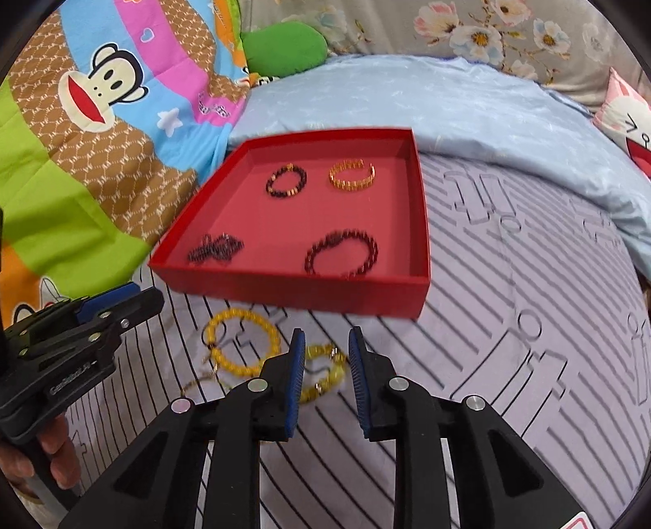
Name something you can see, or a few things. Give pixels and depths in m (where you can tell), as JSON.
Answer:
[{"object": "yellow bead bracelet", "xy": [243, 341]}, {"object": "smaller yellow-green bracelet", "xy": [332, 375]}, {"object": "red tray", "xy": [308, 294], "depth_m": 0.177}]

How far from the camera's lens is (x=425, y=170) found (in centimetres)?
30.0

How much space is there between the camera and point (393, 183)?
288 millimetres

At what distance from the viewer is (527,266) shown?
0.185 metres

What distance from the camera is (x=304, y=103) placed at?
1.442 feet

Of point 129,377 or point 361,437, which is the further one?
point 129,377

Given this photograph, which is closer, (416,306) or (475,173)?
(416,306)

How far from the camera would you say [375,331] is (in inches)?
7.11

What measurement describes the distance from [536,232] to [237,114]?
55.5 cm

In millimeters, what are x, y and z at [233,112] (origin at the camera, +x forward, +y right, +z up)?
(447, -195, 326)

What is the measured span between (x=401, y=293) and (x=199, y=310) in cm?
18.2

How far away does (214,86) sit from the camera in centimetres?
49.9

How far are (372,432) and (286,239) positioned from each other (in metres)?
0.214

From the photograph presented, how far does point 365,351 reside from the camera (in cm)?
9.6

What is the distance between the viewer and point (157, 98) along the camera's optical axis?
13.16 inches

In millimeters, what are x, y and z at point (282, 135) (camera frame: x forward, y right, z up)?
(327, -61, 186)

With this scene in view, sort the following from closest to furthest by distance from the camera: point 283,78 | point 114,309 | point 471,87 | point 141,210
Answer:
point 114,309 < point 141,210 < point 471,87 < point 283,78

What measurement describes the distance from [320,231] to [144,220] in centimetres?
27.8
